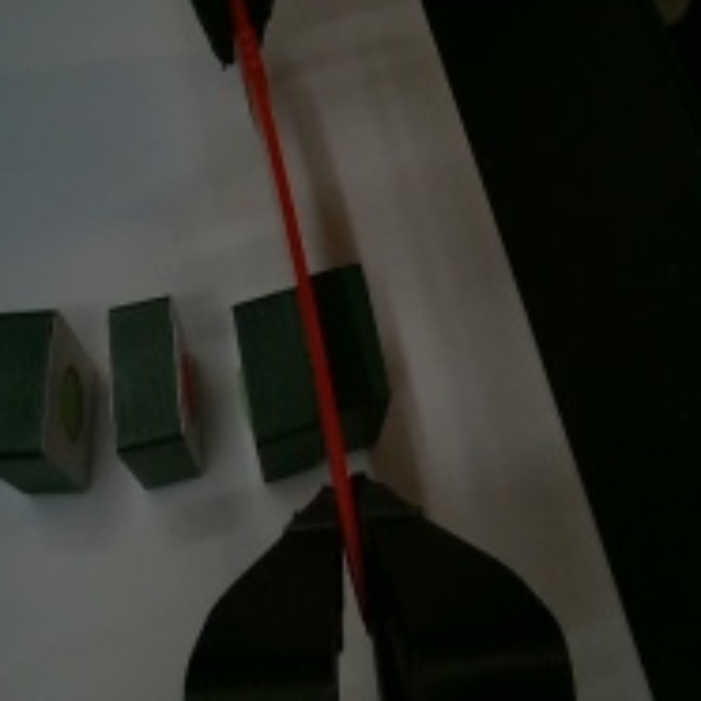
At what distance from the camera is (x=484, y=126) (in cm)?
24.5

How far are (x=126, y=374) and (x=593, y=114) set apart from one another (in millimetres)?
202

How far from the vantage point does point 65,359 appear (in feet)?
0.578

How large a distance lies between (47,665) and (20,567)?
26 millimetres

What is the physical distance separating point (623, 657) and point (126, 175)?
0.219 metres

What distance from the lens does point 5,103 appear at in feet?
0.786

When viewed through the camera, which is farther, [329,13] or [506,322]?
[329,13]

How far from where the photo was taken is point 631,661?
0.174 metres

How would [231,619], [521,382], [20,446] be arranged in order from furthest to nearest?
1. [521,382]
2. [20,446]
3. [231,619]

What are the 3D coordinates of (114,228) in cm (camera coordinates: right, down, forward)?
(-9.0, -3.5, 22.2)

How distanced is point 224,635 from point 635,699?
0.148 metres

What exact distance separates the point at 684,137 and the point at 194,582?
0.232m

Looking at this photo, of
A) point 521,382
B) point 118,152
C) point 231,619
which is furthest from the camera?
point 118,152

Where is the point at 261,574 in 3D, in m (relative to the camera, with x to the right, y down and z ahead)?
(-0.014, 0.026, 0.088)

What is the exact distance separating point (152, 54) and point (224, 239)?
7.9cm

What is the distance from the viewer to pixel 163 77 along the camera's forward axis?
24.8 cm

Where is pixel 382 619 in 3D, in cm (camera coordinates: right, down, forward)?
(0.6, 4.0, 11.4)

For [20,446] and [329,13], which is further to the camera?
[329,13]

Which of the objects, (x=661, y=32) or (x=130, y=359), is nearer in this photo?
(x=130, y=359)

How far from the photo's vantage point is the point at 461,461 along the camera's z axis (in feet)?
0.640

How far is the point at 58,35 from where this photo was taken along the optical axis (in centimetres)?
25.2

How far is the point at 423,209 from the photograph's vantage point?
0.230m

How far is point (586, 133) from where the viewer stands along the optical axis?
0.804ft
